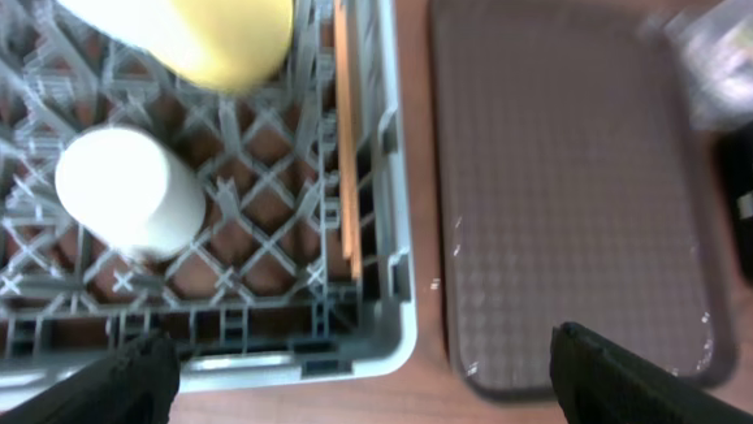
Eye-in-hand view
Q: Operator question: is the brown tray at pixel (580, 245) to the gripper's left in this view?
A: No.
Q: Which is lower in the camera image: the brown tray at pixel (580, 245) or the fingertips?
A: The fingertips.
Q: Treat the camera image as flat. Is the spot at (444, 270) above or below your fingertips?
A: Above.
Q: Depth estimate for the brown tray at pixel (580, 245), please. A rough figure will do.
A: 40 centimetres.
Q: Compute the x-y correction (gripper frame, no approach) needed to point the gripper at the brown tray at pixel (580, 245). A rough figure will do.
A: Right: 21 centimetres, down: 15 centimetres.
